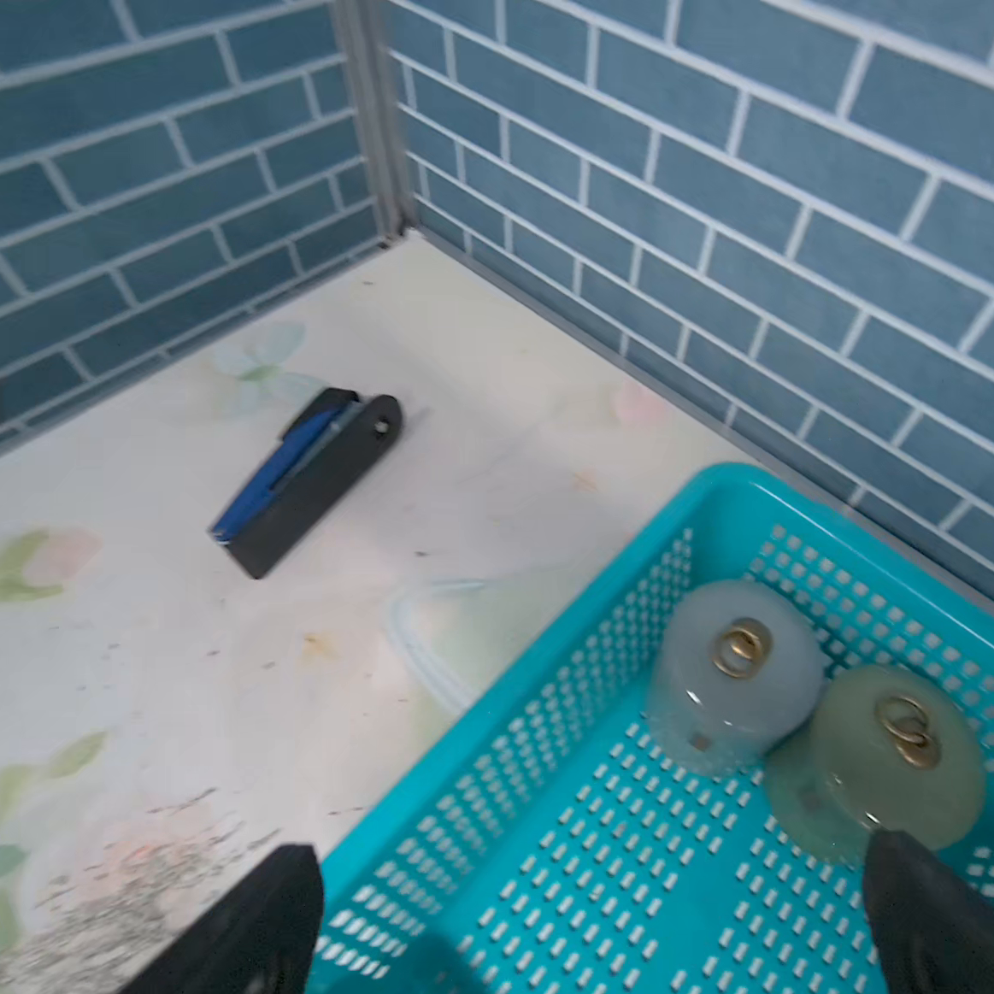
How far ahead of the fingertips, in the direction they point, is the stapler? Answer: 31.7 centimeters.
Which way must you shift to be aligned with the grey canister at column 733, row 676: left or right? Answer: Right.
Side offset from my fingertips to the green canister at column 894, row 755? Answer: 15.2 centimeters right.
how far forward must the claw go to be level with the grey canister at column 733, row 676 Answer: 16.3 centimeters.
Relative to the gripper, is the stapler on the left? Answer yes or no. Answer: Yes.
